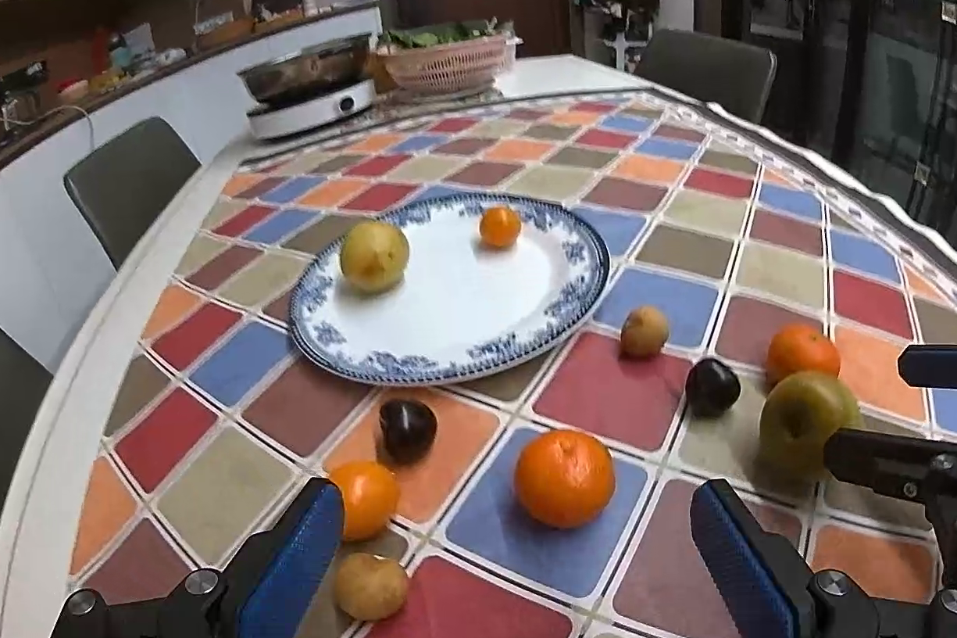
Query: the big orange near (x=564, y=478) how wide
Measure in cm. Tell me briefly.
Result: The big orange near (x=564, y=478) is approximately 3.8 cm in width.
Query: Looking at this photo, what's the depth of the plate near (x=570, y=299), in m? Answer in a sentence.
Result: From the lens, the plate near (x=570, y=299) is about 0.280 m away.
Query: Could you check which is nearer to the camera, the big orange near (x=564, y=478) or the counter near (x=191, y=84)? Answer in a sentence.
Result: Of the counter near (x=191, y=84) and the big orange near (x=564, y=478), the one nearer the lens is the big orange.
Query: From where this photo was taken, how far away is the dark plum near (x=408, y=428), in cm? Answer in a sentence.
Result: Along the camera's viewing axis, the dark plum near (x=408, y=428) is 20.8 cm out.
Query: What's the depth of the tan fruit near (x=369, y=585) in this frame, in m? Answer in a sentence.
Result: The z-distance from the camera to the tan fruit near (x=369, y=585) is 0.152 m.
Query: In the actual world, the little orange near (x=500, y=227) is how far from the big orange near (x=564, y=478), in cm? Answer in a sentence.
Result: The 3D distance between the little orange near (x=500, y=227) and the big orange near (x=564, y=478) comes to 21.2 cm.
